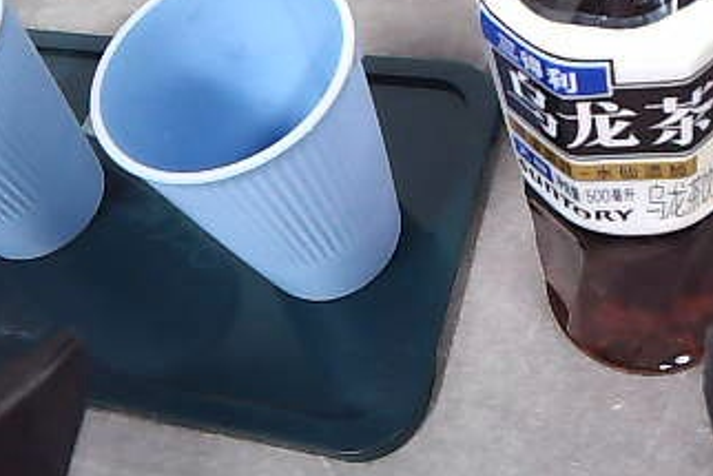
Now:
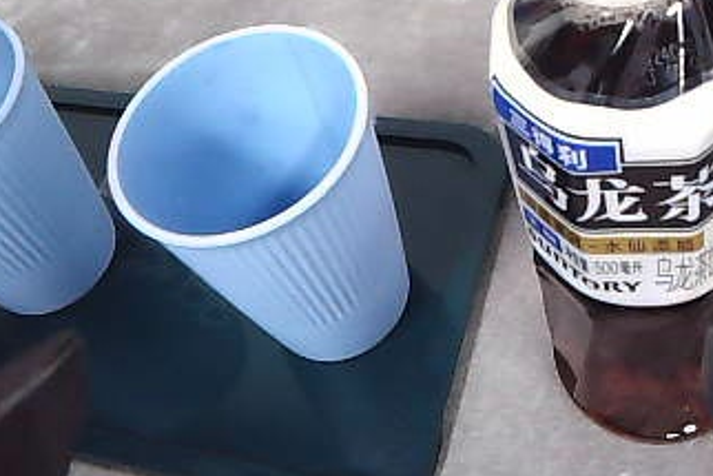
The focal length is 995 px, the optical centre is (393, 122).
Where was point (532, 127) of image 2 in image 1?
[521, 51]
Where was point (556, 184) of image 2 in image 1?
[546, 110]
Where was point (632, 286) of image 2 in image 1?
[624, 214]
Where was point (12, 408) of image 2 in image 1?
on the gripper
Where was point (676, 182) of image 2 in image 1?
[668, 105]
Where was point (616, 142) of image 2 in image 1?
[607, 64]
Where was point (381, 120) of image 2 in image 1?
[371, 58]
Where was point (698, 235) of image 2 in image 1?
[691, 160]
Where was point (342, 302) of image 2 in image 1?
[332, 239]
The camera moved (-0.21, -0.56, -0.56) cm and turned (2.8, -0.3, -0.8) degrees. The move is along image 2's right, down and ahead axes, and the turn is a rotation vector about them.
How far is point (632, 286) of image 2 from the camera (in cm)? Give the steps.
Match in image 1: (624, 214)
Lens distortion: small
With the camera's turn undone = (624, 214) rotated by (-2.8, 0.3, 0.8) degrees = (629, 267)
Shift in y = 267 − 286 = -19 px
Pixels from centre = 267 − 122 = 145 px
Depth = (focal length × move down − pixels from centre × move ahead) ÷ shift = (995 × (-0.56) − 145 × (-0.56)) ÷ (-19) = (-557.2 − (-81.2)) ÷ (-19) = -476 ÷ (-19) = 25.1 cm
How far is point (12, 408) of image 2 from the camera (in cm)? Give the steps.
Match in image 1: it moves with the camera, so can't triangulate
Depth by eye ≈ 10.1 cm
